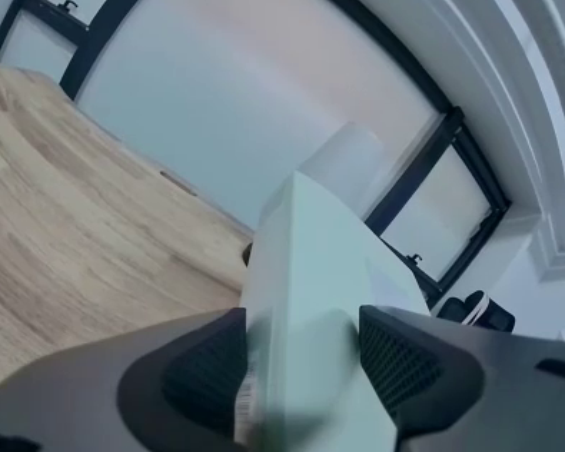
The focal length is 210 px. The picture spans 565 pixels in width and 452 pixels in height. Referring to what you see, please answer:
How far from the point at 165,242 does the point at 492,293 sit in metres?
1.666

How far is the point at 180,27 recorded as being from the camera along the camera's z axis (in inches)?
26.54

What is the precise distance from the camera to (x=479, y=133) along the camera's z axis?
0.821 meters

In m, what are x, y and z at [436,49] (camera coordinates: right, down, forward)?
(0.633, -0.736, 0.595)

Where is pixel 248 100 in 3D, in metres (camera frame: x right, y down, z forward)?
(-0.153, -0.521, 0.819)

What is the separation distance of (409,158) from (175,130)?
3.710 ft

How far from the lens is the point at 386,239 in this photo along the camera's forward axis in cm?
111.4

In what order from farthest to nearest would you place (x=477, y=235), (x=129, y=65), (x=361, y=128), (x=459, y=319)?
(x=477, y=235)
(x=459, y=319)
(x=129, y=65)
(x=361, y=128)

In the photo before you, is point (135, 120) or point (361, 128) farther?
point (135, 120)

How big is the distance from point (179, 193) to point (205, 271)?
25.6 cm

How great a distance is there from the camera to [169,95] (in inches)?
30.67

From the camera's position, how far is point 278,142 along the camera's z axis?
89.3 centimetres

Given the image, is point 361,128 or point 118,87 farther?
point 118,87

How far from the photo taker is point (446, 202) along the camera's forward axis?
3.503ft

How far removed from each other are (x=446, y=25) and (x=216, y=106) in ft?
3.193

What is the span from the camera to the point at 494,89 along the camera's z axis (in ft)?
1.813

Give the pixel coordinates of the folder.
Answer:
(312, 313)

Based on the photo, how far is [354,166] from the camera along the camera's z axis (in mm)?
368
